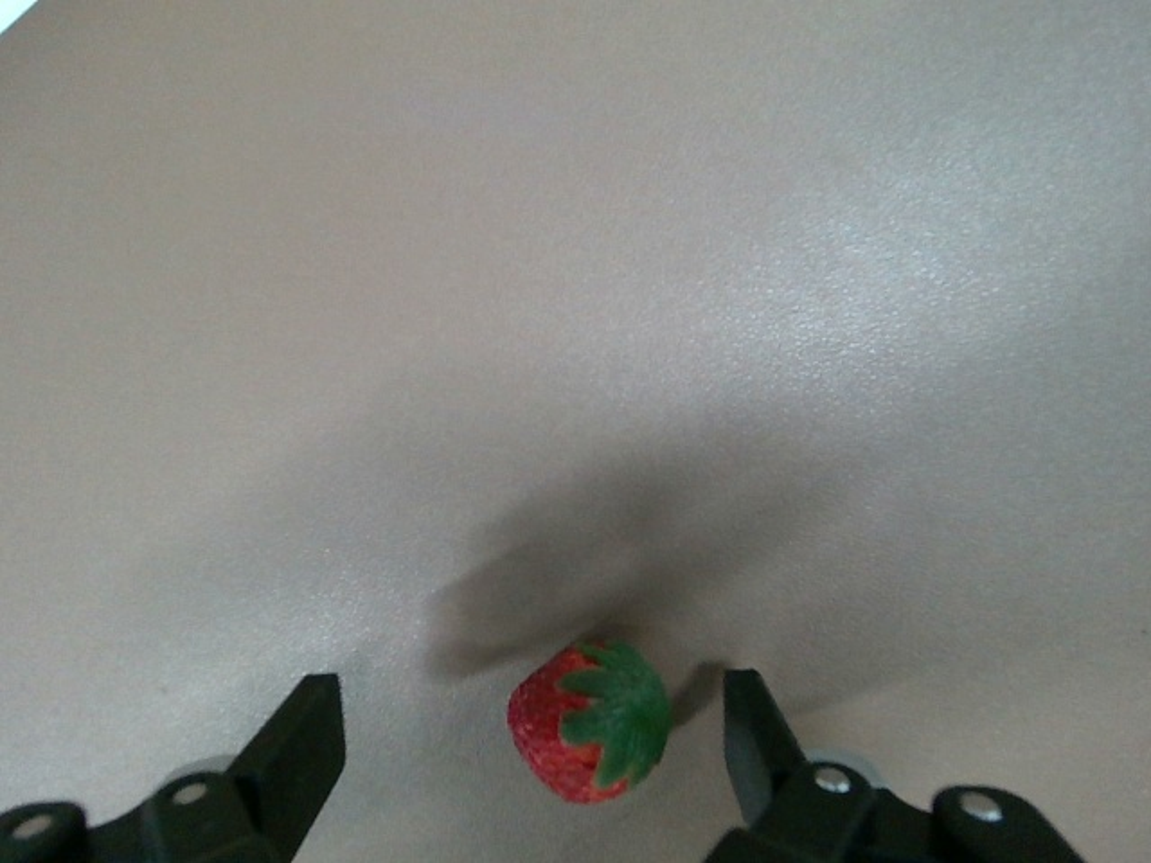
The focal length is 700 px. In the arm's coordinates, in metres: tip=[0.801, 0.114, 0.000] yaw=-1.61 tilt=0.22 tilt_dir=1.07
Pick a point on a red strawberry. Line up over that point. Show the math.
Red strawberry: at (588, 718)
Where the gripper would land: (534, 687)
Error right in the picture ≈ 0.017 m
Error up in the picture ≈ 0.003 m
Picture right, in the arm's axes = (cos(yaw), sin(yaw)) = (cos(-1.61), sin(-1.61)) = (-0.039, -0.999)
Picture up, in the arm's axes = (-sin(yaw), cos(yaw)) = (0.999, -0.039)
Move = error right · picture right + error up · picture up = 0.017 · (-0.039, -0.999) + 0.003 · (0.999, -0.039) = (0.002, -0.017) m
New position = tip + move = (0.801, 0.114) + (0.002, -0.017) = (0.803, 0.097) m
Length of the move = √(0.002² + (-0.017)²) = 0.017 m
Already lined up (within 0.02 m)? 0.017 < 0.02, so yes
